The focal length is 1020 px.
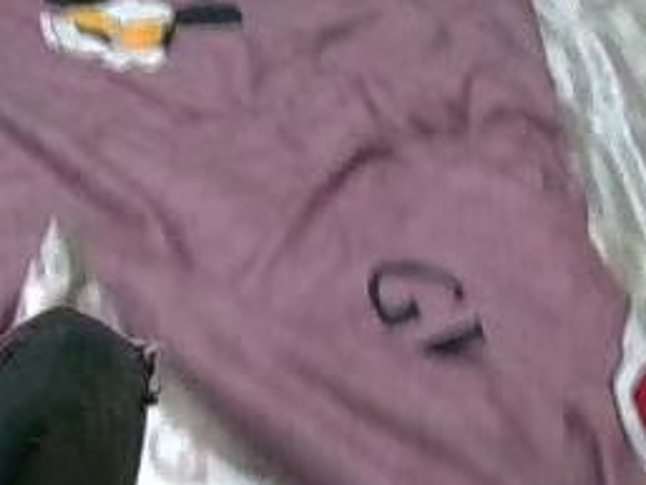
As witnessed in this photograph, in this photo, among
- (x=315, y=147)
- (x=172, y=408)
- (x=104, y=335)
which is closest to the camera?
(x=104, y=335)

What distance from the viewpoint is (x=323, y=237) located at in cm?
51.5

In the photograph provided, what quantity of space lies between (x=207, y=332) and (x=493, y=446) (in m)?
0.11

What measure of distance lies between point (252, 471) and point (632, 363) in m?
0.18

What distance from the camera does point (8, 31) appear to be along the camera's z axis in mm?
696

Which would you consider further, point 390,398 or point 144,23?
point 144,23

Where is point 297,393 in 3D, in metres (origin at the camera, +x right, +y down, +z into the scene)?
(-0.008, 0.051, 0.346)

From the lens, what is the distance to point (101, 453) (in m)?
0.09

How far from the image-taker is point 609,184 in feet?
1.92

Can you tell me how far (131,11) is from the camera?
0.72m

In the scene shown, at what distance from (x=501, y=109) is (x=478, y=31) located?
0.298 ft

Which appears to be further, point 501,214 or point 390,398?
point 501,214

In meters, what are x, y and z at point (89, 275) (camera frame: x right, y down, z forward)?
(-0.092, 0.014, 0.416)

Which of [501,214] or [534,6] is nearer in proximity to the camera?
[501,214]

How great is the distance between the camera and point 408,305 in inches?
18.34

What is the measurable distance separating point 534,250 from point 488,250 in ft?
0.07

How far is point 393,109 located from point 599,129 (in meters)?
0.13

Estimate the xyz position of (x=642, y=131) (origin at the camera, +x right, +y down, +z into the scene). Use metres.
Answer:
(0.195, -0.067, 0.623)

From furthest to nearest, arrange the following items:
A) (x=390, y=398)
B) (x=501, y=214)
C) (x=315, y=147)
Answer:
(x=315, y=147), (x=501, y=214), (x=390, y=398)

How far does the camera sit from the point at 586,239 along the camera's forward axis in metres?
0.50

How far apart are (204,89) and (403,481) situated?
1.205 ft

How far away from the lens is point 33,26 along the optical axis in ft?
2.31

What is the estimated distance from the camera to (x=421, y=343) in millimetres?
451
